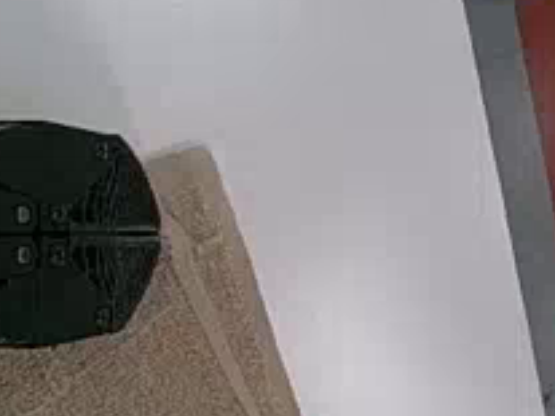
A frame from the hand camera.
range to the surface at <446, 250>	0.341m
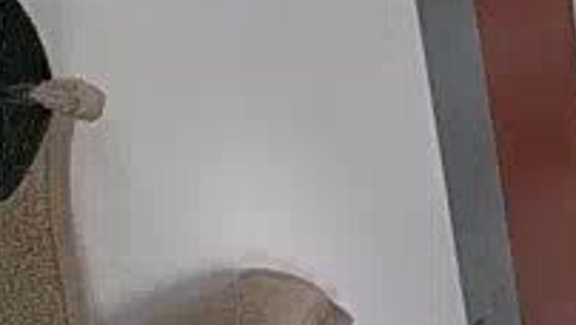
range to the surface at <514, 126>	2.309m
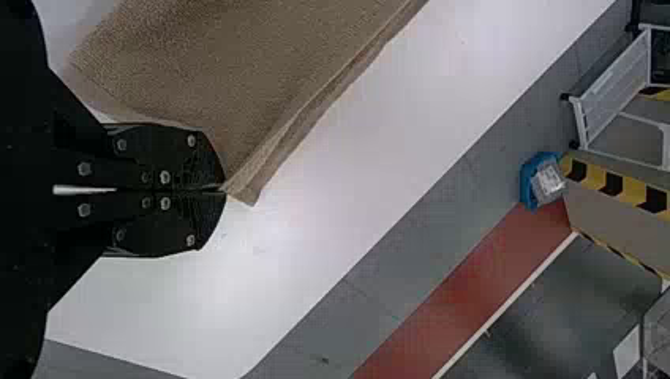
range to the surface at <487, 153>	1.713m
